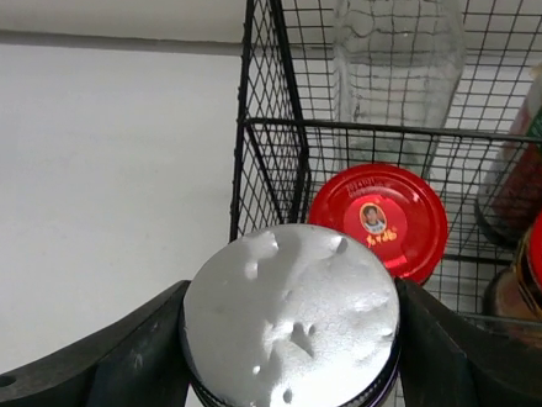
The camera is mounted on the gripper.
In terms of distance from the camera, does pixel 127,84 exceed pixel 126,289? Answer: yes
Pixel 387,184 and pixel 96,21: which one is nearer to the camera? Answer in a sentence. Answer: Pixel 387,184 is nearer the lens.
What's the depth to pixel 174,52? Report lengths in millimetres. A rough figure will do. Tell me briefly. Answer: Looks like 540 mm.
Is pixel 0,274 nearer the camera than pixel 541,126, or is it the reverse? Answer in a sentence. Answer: It's pixel 541,126.
